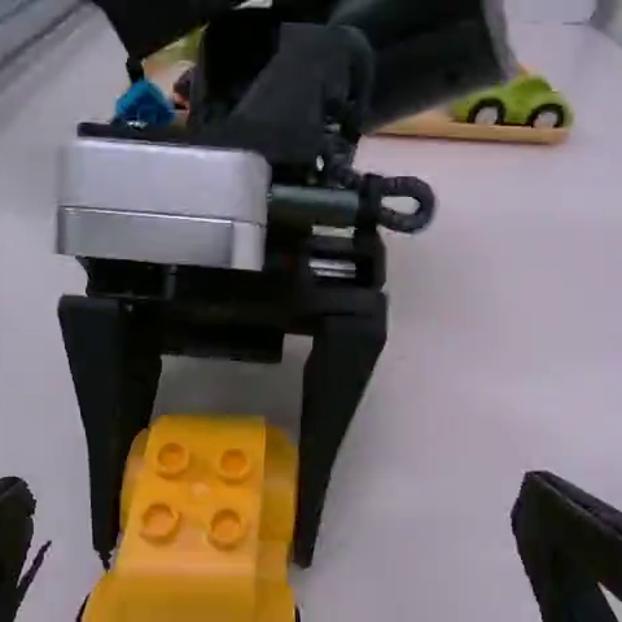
the green toy car at pixel (512,105) horizontal side vs hand	right
end effector to the green toy car at pixel (512,105) axial (millimeters)	375
